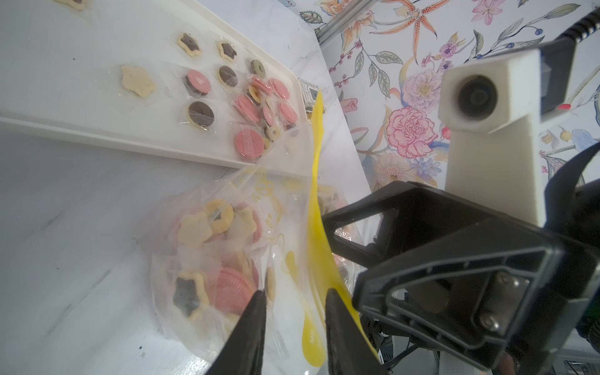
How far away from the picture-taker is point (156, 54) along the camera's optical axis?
24.5 centimetres

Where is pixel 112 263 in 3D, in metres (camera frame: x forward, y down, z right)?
(0.171, 0.062, -0.150)

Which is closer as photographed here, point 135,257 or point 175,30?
point 135,257

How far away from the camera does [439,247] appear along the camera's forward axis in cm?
8.8

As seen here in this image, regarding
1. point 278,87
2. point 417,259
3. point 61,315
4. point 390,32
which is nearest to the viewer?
point 417,259

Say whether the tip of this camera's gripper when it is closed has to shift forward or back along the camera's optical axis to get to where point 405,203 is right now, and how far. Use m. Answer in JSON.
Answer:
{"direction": "forward", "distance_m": 0.045}

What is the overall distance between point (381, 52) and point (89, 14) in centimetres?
70.8

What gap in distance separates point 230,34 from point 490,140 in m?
0.379

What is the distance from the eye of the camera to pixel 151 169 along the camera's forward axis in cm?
21.1

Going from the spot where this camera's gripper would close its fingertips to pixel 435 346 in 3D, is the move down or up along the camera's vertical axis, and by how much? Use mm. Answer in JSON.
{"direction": "down", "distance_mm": 22}

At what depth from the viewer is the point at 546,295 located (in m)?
0.087

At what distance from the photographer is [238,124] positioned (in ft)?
1.004

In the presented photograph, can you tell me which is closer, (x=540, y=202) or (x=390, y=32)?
(x=540, y=202)

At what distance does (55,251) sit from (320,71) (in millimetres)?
656

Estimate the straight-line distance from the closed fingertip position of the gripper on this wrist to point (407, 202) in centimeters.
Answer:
9.5

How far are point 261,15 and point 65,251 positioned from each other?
20.15 inches

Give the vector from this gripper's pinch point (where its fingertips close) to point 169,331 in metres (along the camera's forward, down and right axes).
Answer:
(0.090, 0.073, -0.113)

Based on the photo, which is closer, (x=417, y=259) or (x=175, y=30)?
(x=417, y=259)

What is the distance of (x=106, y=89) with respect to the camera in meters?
0.197

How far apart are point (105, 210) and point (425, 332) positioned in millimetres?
237

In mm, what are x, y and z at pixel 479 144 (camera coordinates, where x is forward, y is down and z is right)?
(119, -20, 104)

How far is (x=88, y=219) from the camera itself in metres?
0.167

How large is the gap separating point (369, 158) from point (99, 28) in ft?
2.298

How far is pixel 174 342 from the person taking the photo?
0.186 meters

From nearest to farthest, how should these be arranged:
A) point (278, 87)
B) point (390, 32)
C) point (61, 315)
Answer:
point (61, 315), point (278, 87), point (390, 32)

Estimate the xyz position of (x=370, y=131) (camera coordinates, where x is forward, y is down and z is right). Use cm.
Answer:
(72.5, -16.5, 25.3)

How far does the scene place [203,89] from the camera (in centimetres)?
27.4
